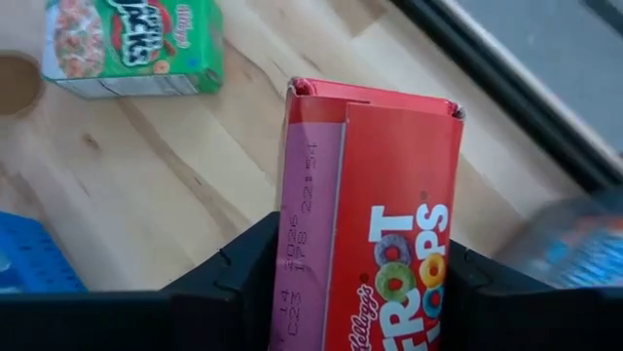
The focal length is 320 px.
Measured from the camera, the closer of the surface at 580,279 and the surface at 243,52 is the surface at 580,279.
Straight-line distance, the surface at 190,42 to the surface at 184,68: 21 millimetres.
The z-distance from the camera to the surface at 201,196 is 261 millimetres.
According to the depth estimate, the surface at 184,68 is 234 millimetres from the camera.
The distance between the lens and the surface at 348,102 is 60 millimetres.
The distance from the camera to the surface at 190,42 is 237 millimetres.
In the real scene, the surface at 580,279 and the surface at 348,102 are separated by 185 millimetres, point to point.
